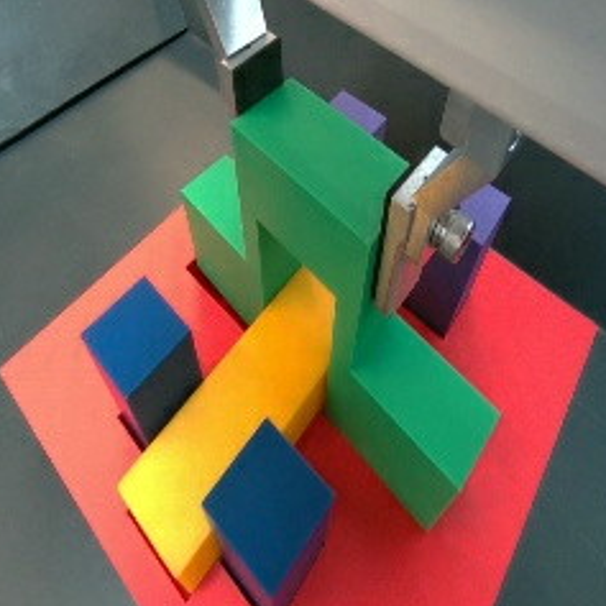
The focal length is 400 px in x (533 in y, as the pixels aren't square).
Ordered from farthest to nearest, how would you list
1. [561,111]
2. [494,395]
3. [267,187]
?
[494,395] > [267,187] > [561,111]

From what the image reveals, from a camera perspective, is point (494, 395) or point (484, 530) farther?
point (494, 395)

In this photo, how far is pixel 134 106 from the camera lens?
391mm

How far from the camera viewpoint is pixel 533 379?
0.682 ft

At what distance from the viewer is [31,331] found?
274 mm

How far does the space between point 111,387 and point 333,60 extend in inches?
11.52

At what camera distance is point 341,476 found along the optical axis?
184 mm

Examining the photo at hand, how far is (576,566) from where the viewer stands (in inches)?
8.60

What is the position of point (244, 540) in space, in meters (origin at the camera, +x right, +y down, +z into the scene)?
(-0.018, 0.053, 0.119)

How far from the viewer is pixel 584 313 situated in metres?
0.290

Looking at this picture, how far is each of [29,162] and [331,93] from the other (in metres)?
0.276

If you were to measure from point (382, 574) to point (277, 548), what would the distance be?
0.070 m

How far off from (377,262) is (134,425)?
119 mm

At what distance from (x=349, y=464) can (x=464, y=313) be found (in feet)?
0.311

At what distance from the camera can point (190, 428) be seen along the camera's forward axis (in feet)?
0.531

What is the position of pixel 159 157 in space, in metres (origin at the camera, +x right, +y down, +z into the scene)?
(-0.129, -0.099, 0.358)

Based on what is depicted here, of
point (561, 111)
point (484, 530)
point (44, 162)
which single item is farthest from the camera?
point (44, 162)

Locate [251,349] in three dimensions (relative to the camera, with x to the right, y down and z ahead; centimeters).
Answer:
(-2.3, 1.6, 17.9)

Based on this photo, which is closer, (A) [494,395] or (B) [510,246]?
(A) [494,395]

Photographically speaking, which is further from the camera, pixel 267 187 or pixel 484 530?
pixel 484 530

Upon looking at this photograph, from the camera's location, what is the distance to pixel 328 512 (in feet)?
0.424

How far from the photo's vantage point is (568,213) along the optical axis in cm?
27.3

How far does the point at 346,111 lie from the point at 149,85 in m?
0.279
